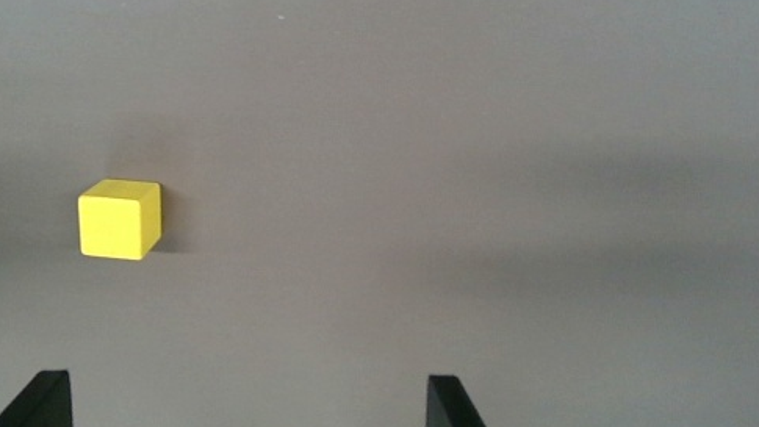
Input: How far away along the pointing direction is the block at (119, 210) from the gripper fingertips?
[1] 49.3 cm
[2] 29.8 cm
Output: 2
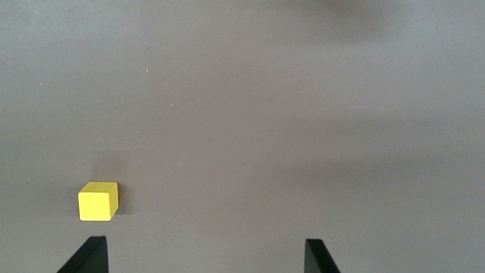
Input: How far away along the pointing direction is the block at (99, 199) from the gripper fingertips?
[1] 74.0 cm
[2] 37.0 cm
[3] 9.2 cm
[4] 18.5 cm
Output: 2
